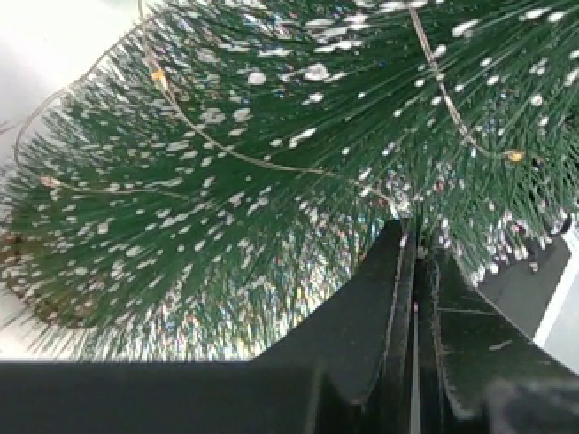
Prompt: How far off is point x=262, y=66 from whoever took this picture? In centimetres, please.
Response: Close to 17.0 centimetres.

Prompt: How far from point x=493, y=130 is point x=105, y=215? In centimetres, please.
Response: About 14.4 centimetres, straight-line.

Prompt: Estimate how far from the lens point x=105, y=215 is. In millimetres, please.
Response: I'd estimate 238 millimetres.

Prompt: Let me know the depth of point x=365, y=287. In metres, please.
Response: 0.106 metres from the camera.

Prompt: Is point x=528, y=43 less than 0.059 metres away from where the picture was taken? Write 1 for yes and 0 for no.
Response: 0

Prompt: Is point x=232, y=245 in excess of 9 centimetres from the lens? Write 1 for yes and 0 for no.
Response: 1

